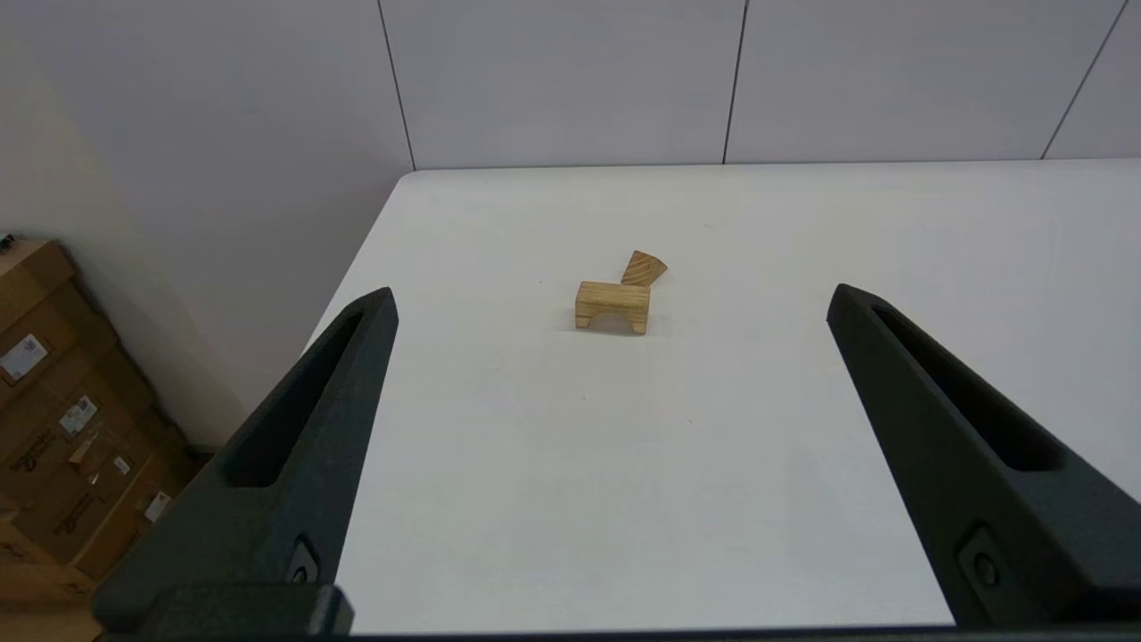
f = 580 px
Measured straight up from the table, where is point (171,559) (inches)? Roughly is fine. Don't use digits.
ten inches
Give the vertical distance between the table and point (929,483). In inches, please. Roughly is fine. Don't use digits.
ten inches
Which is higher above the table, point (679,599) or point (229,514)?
point (229,514)
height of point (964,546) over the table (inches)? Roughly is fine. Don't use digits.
ten inches
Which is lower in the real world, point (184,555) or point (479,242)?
point (479,242)
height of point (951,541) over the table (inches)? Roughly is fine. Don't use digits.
ten inches
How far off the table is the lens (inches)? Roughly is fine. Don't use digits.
thirteen inches
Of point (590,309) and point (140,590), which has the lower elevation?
point (590,309)
